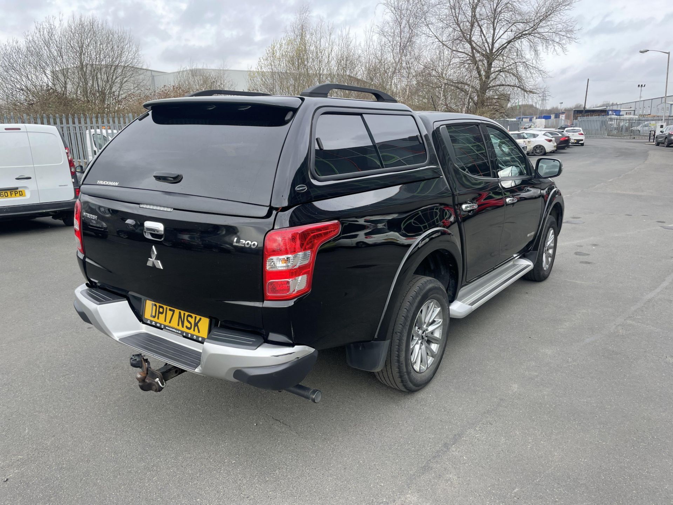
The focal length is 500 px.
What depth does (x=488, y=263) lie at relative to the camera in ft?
14.1

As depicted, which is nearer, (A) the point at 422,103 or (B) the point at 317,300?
(B) the point at 317,300

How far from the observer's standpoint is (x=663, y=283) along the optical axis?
5734 mm

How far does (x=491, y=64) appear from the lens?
30312mm

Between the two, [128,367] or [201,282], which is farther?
[128,367]

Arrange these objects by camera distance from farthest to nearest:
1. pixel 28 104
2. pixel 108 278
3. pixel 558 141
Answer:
pixel 558 141 → pixel 28 104 → pixel 108 278

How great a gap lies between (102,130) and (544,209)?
1456cm

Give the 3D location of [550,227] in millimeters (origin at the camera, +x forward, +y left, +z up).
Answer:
(5645, -2421, 279)

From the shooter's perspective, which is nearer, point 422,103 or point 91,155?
point 91,155

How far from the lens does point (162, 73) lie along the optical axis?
153 feet

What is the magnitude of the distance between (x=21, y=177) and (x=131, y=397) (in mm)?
6166

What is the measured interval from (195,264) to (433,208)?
5.17ft

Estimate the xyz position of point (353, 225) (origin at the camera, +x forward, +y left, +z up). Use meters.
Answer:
(2.63, -0.09, 0.14)

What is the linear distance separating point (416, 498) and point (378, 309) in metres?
0.97

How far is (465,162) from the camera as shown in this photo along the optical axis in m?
3.90

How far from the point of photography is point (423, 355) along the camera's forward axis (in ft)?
10.9

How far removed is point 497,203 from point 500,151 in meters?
0.66

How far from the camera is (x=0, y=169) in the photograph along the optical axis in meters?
7.62

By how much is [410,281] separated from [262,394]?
48.5 inches

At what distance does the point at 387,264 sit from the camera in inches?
111

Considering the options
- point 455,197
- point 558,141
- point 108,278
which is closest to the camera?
point 108,278

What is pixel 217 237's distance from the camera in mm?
2432

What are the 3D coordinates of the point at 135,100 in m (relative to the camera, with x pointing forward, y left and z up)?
(22.69, 9.11, 6.90)
